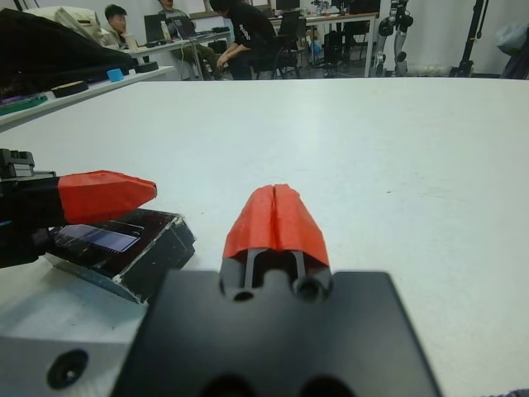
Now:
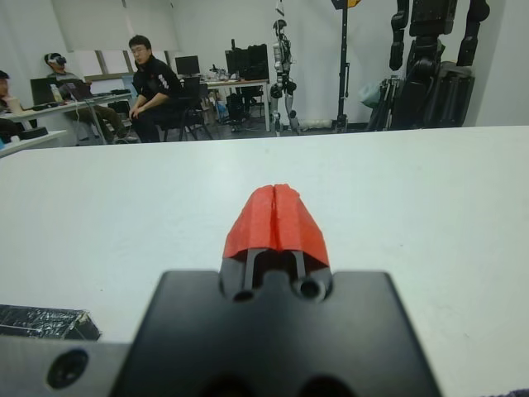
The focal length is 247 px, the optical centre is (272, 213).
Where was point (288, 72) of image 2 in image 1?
[406, 3]
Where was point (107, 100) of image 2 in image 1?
[208, 39]
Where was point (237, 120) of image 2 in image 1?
[332, 63]
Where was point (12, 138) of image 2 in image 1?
[130, 71]
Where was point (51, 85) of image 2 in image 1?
[161, 22]
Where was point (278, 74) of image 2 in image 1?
[393, 5]
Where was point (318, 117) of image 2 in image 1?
[434, 62]
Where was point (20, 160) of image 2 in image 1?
[136, 91]
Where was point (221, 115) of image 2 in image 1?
[316, 57]
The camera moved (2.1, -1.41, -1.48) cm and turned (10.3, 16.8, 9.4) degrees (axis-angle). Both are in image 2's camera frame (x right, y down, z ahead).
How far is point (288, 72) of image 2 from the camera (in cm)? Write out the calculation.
Match in image 1: (406, 3)
Lens distortion: too large to triangulate
Depth by eye ≈ 278.6 cm
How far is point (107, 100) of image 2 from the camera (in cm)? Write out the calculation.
Match in image 1: (208, 39)
Lens distortion: small
Corrected for the turn = (208, 39) rotated by (-10.3, -16.8, -9.4) degrees = (107, 98)
Disparity in y = 98 − 100 = -2 px, too small to triangulate
Depth by eye ≈ 287.2 cm
